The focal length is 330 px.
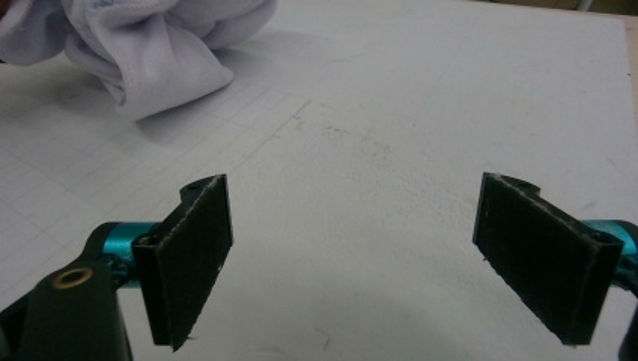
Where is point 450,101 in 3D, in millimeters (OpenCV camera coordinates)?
(93, -56, 228)

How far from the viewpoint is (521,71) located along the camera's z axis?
25.2 cm

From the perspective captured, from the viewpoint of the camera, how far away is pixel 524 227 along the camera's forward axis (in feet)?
0.258

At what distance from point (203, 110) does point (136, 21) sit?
6.7 cm

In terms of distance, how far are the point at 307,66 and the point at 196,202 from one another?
22.5 cm

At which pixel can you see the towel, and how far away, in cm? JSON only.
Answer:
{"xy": [151, 51], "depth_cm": 20.8}

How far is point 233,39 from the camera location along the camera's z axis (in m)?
0.286

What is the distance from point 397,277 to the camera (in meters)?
0.137

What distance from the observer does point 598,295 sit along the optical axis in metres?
0.064

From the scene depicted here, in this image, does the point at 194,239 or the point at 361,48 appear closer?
the point at 194,239

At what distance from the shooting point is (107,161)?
8.04 inches

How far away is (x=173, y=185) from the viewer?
0.605 ft

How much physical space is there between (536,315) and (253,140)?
17.2cm

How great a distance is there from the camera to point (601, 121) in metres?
0.203

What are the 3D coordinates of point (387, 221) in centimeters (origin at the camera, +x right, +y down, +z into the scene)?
(3.4, 2.0, 15.7)

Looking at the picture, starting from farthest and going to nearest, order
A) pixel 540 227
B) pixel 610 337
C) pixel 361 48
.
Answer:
pixel 361 48, pixel 610 337, pixel 540 227

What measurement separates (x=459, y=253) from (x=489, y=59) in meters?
0.201

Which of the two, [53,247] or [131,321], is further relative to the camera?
[53,247]
